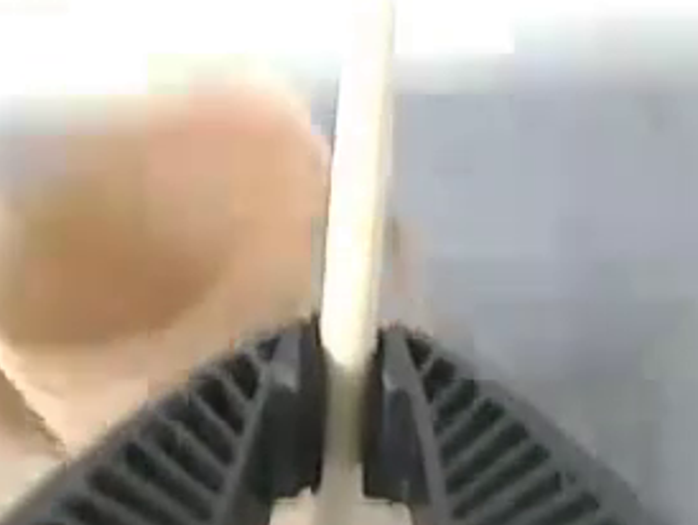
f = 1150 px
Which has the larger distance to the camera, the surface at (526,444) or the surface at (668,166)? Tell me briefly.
The surface at (668,166) lies farther out.
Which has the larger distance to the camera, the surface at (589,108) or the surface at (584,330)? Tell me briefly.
The surface at (589,108) lies farther out.
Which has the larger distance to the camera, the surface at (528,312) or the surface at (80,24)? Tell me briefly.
The surface at (80,24) lies farther out.
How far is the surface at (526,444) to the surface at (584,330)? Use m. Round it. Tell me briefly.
They're about 0.31 meters apart.
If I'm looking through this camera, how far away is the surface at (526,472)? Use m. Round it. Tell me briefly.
0.10 meters or so.
